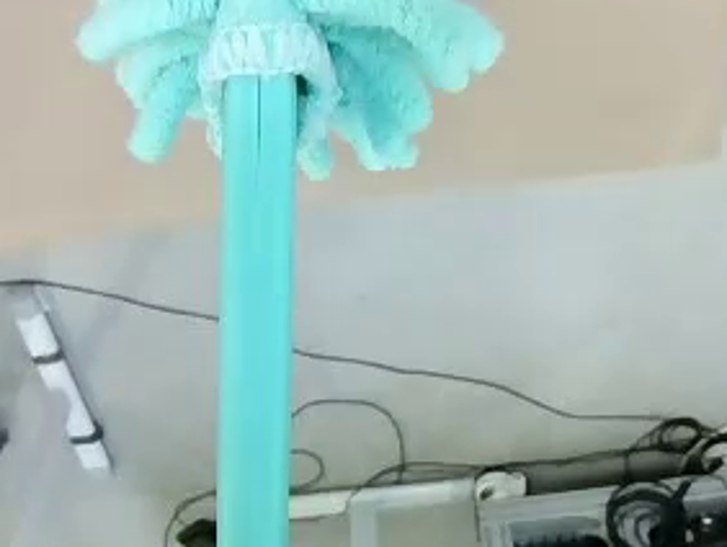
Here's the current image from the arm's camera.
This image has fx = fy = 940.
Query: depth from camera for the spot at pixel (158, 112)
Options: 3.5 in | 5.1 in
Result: 5.1 in
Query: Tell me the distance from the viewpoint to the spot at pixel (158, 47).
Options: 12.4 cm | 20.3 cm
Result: 12.4 cm
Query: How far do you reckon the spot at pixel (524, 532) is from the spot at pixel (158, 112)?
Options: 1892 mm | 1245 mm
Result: 1892 mm
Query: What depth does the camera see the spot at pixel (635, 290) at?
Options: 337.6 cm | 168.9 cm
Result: 168.9 cm
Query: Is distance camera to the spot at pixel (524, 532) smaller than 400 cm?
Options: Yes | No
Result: Yes
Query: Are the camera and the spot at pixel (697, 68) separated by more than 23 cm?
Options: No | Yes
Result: Yes
